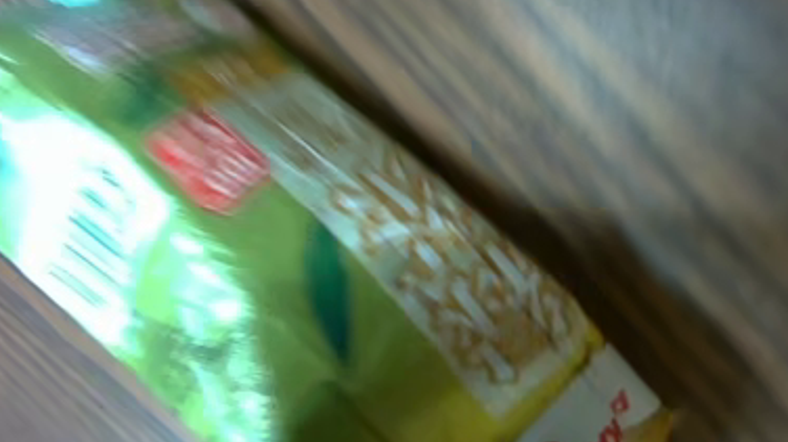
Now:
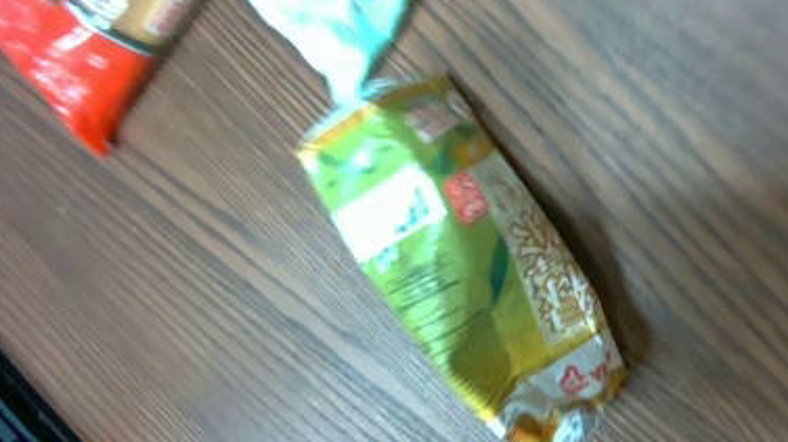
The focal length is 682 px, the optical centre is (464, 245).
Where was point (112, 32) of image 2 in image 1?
out of view
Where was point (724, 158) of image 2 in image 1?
[718, 175]
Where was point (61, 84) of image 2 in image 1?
out of view
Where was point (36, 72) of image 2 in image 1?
out of view
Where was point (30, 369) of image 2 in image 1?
out of view
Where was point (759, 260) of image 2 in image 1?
[775, 366]
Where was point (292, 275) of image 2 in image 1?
hidden
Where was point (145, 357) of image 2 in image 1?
out of view
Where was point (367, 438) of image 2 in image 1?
out of view
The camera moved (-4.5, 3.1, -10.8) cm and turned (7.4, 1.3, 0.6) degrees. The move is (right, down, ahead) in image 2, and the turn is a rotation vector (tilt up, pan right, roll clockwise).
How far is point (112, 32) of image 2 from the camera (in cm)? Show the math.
Match in image 1: out of view, so can't triangulate
Estimated depth ≈ 27.7 cm
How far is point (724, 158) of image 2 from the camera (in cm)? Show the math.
Match in image 1: (718, 175)
Lens distortion: small
Without the rotation = (718, 175) rotated by (-7.4, -1.3, -0.6) degrees = (699, 261)
Disparity in y = 261 - 158 = 103 px
Pixels from centre = 261 - 245 = 16 px
Depth = (focal length * move down - pixels from centre * move ahead) / disparity = (682 * 3.1 - 16 * (-10.8)) / 103 = (2114.2 - (-172.8)) / 103 = 2287 / 103 = 22.2 cm
